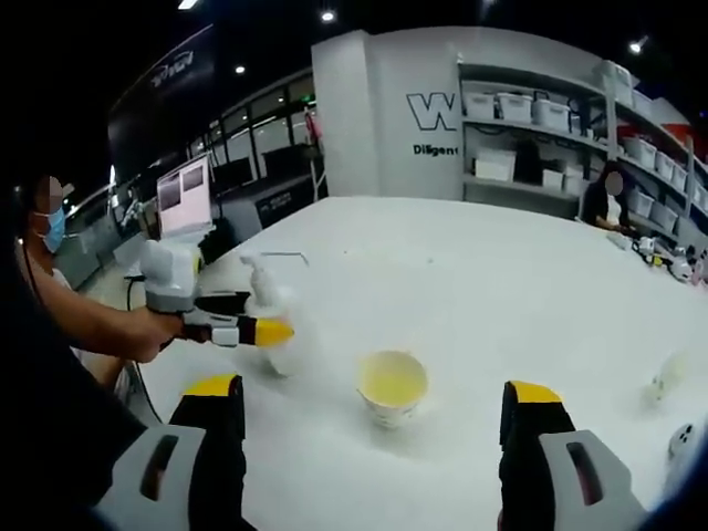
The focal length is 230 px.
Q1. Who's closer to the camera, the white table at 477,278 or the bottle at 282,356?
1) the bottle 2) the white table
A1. 1

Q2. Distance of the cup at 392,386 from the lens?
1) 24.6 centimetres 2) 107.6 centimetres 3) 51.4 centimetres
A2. 1

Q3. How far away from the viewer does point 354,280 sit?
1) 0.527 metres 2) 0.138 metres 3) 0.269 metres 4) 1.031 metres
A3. 1

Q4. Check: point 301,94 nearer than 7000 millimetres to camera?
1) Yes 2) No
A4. 1

